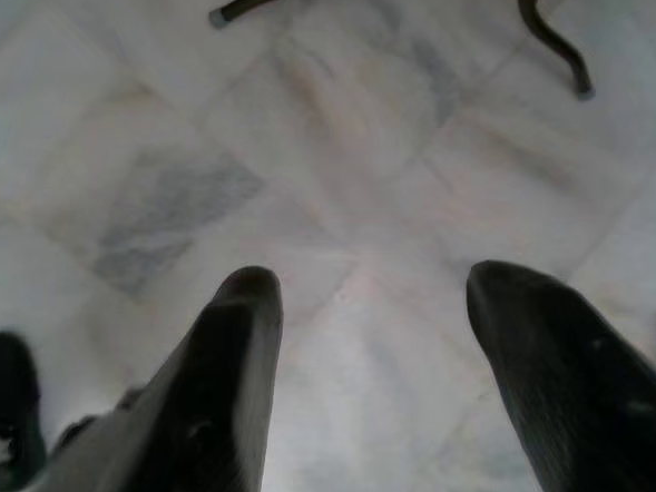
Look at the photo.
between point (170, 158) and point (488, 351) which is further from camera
point (170, 158)

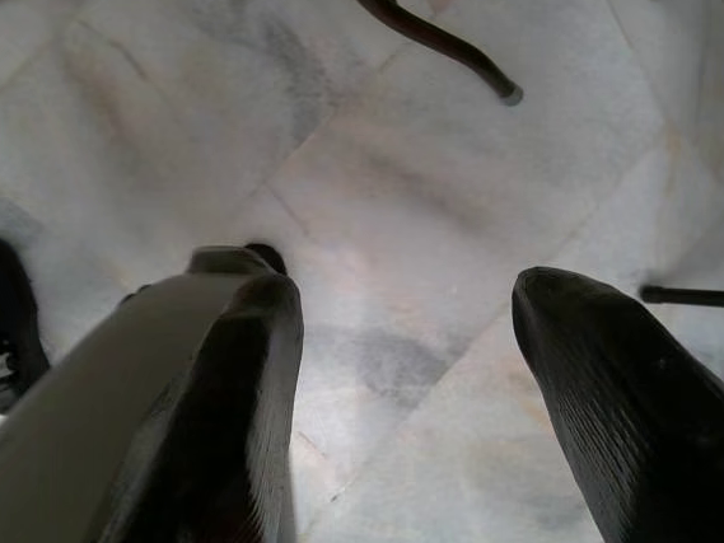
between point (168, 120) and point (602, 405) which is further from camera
point (168, 120)

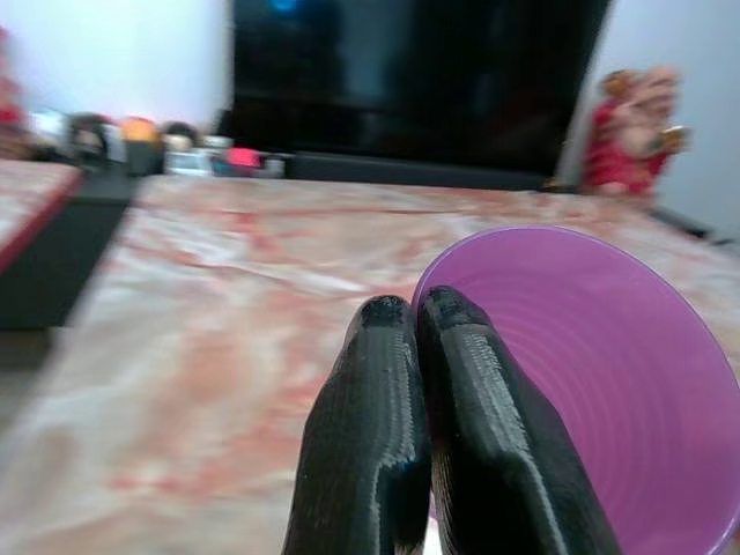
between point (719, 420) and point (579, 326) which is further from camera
point (579, 326)

